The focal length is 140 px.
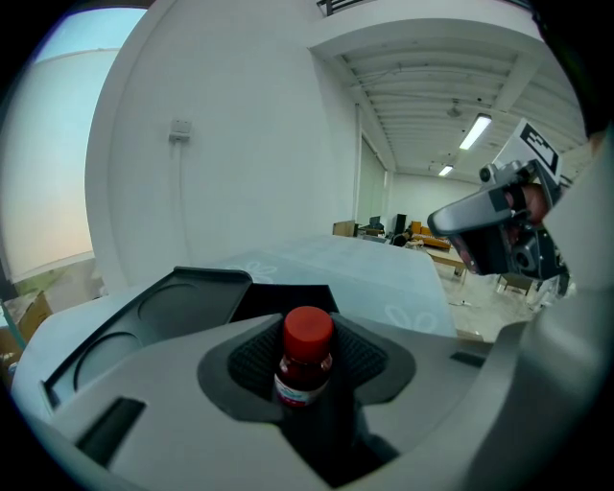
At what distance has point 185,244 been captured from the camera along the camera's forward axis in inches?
19.69

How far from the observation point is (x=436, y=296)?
254 millimetres

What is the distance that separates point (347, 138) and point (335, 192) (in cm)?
72.1

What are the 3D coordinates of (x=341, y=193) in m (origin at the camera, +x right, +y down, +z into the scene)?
(0.377, -0.572, 1.528)

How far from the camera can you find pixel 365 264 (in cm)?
42.4

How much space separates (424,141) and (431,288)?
3.789 metres

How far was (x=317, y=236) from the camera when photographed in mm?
750

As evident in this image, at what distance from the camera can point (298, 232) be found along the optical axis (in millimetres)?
1076

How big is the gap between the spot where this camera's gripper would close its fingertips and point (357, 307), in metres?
0.169

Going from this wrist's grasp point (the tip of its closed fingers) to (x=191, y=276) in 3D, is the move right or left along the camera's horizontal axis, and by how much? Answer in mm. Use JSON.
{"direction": "left", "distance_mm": 184}

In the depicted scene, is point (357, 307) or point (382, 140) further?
point (382, 140)

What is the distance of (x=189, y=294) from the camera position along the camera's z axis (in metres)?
0.148

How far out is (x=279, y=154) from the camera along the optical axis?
785 mm

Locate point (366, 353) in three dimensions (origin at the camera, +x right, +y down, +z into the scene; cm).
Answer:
(3.2, 5.9, 6.4)

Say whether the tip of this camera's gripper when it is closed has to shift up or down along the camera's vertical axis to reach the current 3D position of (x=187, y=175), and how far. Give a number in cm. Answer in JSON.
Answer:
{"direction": "up", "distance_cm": 33.3}

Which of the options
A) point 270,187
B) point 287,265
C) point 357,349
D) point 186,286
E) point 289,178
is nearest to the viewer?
point 357,349

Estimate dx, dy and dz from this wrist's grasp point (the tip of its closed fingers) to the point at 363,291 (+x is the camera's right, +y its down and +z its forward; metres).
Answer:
(0.113, 0.046, 0.182)

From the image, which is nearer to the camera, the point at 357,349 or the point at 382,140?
the point at 357,349

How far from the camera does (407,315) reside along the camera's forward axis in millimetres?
214

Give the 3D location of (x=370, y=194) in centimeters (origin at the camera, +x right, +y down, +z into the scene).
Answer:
(143.3, -113.8, 299.9)

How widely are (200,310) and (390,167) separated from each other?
17.724 feet

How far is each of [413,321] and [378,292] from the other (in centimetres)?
9.9

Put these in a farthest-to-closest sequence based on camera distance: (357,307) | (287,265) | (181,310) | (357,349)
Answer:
(287,265)
(357,307)
(181,310)
(357,349)

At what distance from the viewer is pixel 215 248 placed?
611 millimetres

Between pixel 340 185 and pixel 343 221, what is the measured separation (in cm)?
43.6

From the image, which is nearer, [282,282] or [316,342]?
[316,342]

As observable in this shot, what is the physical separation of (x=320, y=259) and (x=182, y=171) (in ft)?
2.068
